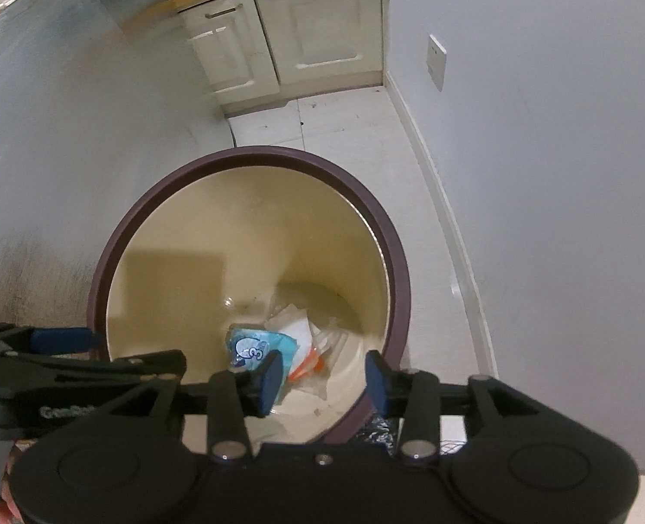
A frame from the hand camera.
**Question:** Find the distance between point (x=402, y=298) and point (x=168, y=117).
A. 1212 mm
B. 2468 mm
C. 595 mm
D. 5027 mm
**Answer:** C

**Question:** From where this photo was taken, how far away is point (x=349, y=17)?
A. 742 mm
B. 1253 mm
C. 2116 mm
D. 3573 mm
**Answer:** A

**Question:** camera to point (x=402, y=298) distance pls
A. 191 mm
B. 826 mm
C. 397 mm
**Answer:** A

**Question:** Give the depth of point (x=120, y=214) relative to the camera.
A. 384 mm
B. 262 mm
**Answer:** A

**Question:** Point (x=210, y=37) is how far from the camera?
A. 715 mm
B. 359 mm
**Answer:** A

